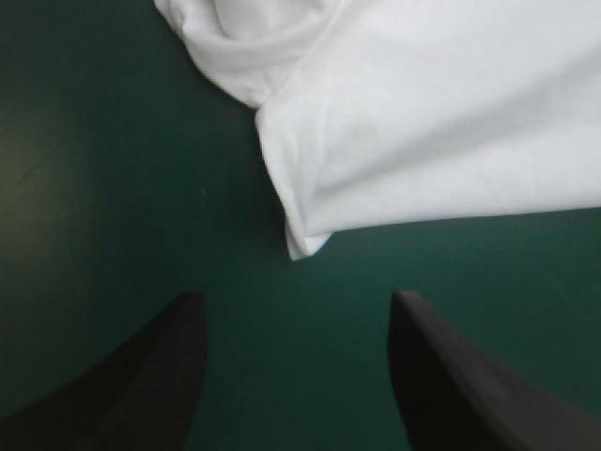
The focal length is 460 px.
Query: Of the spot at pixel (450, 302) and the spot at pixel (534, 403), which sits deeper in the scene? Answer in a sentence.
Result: When the spot at pixel (450, 302) and the spot at pixel (534, 403) are compared by camera distance, the farther is the spot at pixel (450, 302).
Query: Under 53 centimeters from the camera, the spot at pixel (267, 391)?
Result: Yes.
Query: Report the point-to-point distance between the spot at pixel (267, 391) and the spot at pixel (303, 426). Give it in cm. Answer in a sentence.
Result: distance from the spot at pixel (267, 391) to the spot at pixel (303, 426) is roughly 2.7 centimeters
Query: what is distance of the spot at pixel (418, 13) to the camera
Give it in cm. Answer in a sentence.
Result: The z-distance from the camera to the spot at pixel (418, 13) is 21.1 centimeters.
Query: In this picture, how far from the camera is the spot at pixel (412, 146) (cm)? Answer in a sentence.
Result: From the lens, the spot at pixel (412, 146) is about 22.0 centimeters away.
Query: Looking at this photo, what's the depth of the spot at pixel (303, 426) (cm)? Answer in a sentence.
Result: The spot at pixel (303, 426) lies at roughly 23.4 centimeters from the camera.
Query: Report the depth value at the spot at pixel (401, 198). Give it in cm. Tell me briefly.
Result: The spot at pixel (401, 198) sits 22.3 centimeters from the camera.
